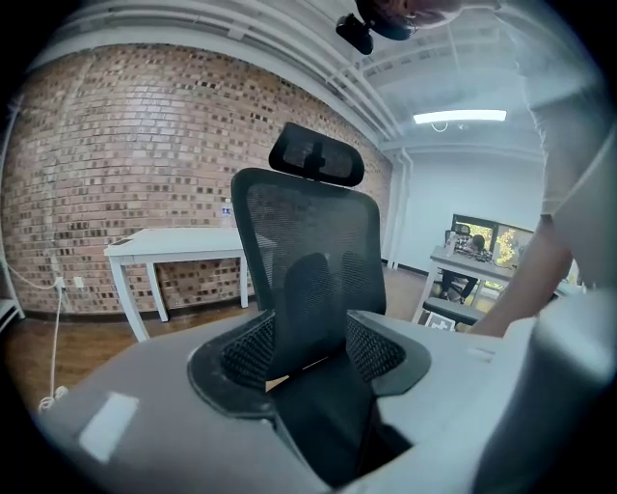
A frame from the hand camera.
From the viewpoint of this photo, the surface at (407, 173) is 8 feet away.
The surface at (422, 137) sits 6 feet from the camera.
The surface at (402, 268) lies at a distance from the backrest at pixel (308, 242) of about 10 feet.
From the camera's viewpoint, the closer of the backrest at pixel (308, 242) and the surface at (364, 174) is the backrest at pixel (308, 242).
